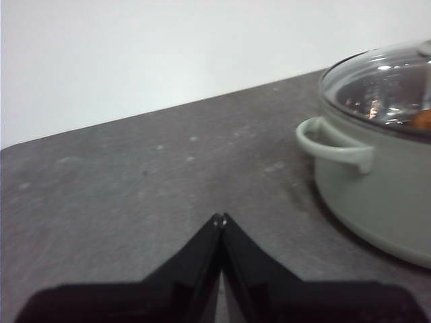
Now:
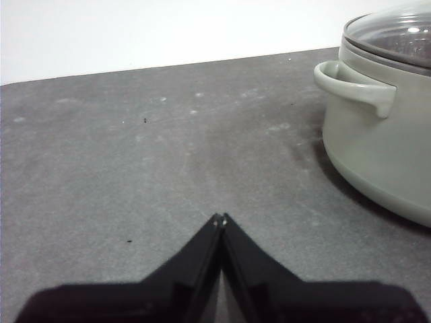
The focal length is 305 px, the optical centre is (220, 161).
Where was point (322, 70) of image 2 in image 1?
[304, 130]
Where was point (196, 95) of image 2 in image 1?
[191, 139]
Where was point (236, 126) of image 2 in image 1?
[232, 171]
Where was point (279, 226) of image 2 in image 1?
hidden
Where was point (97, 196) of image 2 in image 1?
[109, 264]
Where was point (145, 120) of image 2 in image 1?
[145, 173]
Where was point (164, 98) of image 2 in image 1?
[161, 146]
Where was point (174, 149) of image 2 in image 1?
[177, 203]
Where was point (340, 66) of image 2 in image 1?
[320, 123]
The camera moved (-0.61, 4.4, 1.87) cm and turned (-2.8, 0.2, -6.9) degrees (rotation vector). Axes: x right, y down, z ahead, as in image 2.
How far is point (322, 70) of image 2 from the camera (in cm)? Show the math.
Match in image 1: (304, 130)
Lens distortion: small
With the camera's turn undone = (304, 130) rotated by (2.8, -0.2, 6.9) degrees = (307, 125)
Disparity in y = 125 - 70 = 55 px
Pixels from centre = 125 - 161 = -36 px
Depth = (focal length · move down - pixels from centre · move ahead) / disparity = (305 · 4.4 - (-36) · 1.87) / 55 = (1342 - (-67.32)) / 55 = 1409.32 / 55 = 25.6 cm
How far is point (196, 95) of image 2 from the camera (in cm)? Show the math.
Match in image 1: (191, 139)
Lens distortion: small
With the camera's turn undone = (191, 139) rotated by (2.8, -0.2, 6.9) degrees = (194, 121)
Disparity in y = 121 - 95 = 26 px
Pixels from centre = 121 - 161 = -40 px
Depth = (focal length · move down - pixels from centre · move ahead) / disparity = (305 · 4.4 - (-40) · 1.87) / 26 = (1342 - (-74.8)) / 26 = 1416.8 / 26 = 54.5 cm
